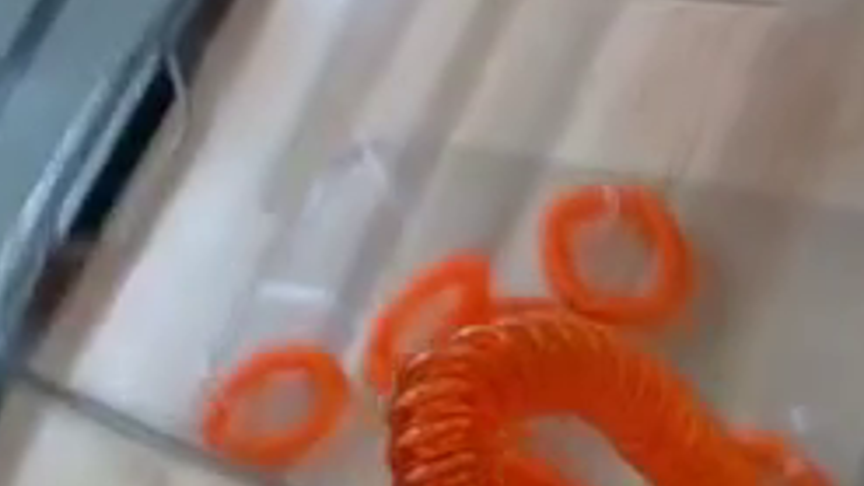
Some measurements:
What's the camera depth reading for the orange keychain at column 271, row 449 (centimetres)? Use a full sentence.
The distance from the camera to the orange keychain at column 271, row 449 is 41.5 centimetres.
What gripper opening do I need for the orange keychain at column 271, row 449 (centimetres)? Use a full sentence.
A grasp on the orange keychain at column 271, row 449 requires a jaw opening of about 5.3 centimetres.
